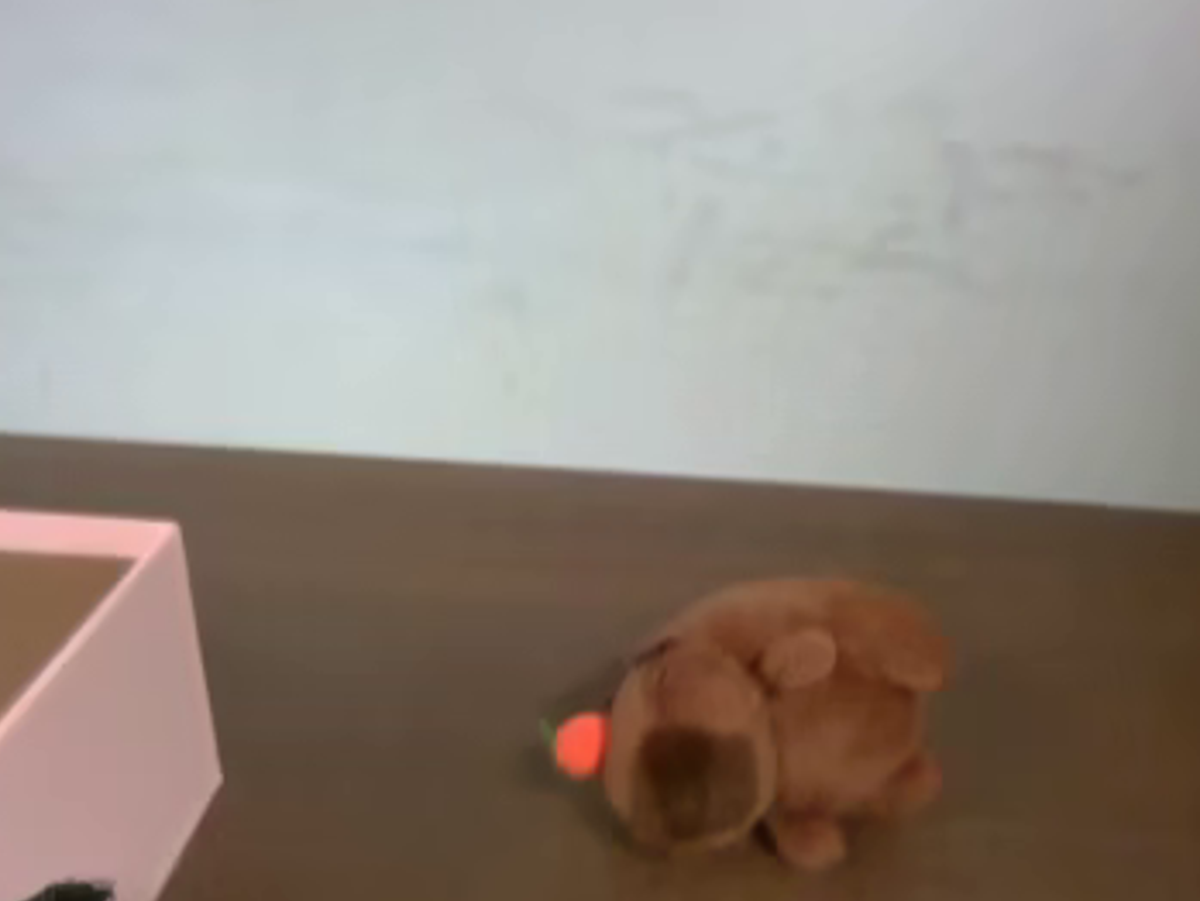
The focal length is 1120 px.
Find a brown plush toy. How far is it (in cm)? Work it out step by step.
Position in the image: (761, 727)
Endpoints: (614, 701), (922, 735)
Size in pixels = √((922 − 614)² + (735 − 701)²) = 310 px
True size ≈ 10.1 cm
Depth = focal length × true size / size in pixels = 1120 × 10.1 / 310 = 36.5 cm
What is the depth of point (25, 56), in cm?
56.4
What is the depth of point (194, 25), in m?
0.560
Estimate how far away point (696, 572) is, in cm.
54.6
